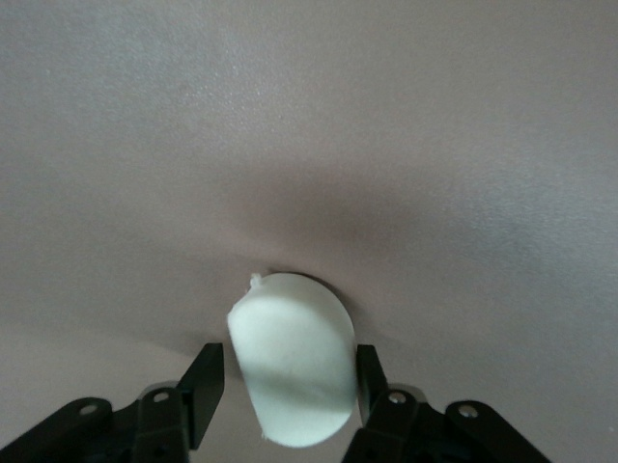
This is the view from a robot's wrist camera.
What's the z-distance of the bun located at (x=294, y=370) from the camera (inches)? Roughly 5.2 inches from the viewpoint.
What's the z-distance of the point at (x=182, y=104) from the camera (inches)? Roughly 5.3 inches from the viewpoint.
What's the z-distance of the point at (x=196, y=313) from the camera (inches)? Roughly 6.0 inches from the viewpoint.
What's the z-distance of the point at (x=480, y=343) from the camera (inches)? Roughly 6.1 inches from the viewpoint.
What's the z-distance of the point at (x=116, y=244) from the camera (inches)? Roughly 5.8 inches from the viewpoint.
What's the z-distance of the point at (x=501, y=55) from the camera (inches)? Roughly 5.1 inches from the viewpoint.
